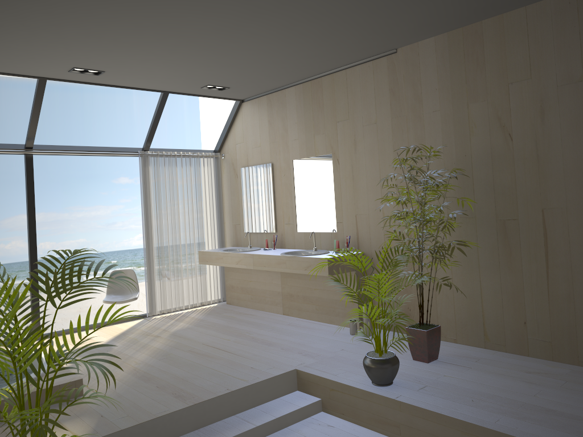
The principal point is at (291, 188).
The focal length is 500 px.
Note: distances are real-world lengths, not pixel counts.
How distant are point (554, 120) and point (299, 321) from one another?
3321mm

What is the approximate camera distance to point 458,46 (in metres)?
4.38

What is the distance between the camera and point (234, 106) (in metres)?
6.83

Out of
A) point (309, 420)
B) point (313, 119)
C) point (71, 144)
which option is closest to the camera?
point (309, 420)

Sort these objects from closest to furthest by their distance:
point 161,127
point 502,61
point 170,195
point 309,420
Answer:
point 309,420 → point 502,61 → point 170,195 → point 161,127

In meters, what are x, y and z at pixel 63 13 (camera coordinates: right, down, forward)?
(-1.61, -1.23, 3.56)

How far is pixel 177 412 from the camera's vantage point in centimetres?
333

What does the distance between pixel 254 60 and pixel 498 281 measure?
3.01m

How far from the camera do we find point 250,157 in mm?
6665

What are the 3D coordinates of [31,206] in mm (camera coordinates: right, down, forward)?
(-2879, 199, 5570)

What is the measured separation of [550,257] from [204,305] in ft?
14.9

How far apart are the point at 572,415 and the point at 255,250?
3.90 m

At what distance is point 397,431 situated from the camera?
130 inches

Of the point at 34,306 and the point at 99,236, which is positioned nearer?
the point at 34,306

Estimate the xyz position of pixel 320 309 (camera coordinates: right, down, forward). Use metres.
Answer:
(0.32, 1.34, 5.55)

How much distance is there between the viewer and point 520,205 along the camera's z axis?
13.2 feet

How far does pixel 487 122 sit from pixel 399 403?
2.35 m

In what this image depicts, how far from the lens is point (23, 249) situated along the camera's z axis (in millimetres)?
14652

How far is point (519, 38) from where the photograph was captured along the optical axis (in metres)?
3.98

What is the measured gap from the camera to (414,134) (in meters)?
4.74

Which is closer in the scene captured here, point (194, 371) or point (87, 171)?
point (194, 371)

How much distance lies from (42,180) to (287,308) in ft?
38.8

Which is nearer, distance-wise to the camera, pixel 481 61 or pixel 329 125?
pixel 481 61
